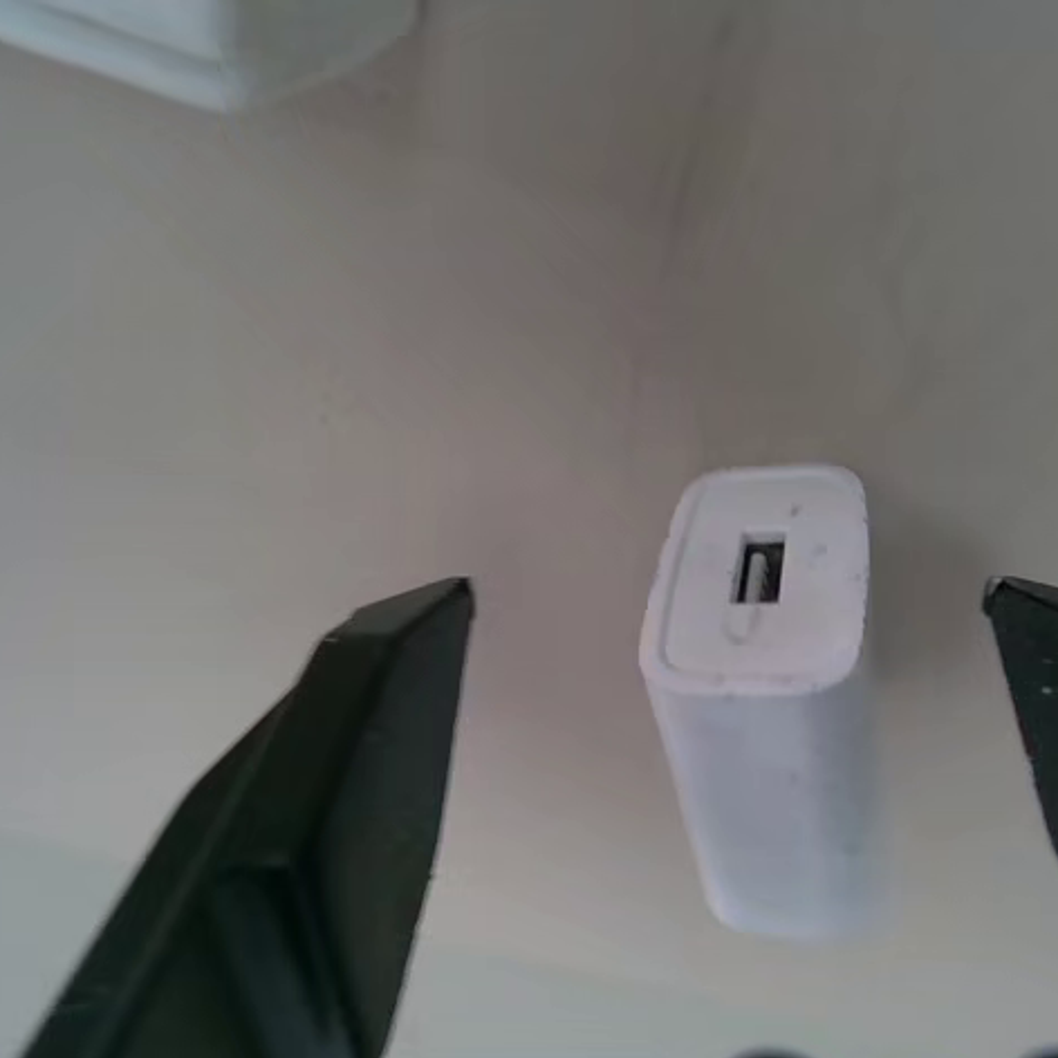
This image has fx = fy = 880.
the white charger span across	23 mm
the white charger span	62 mm
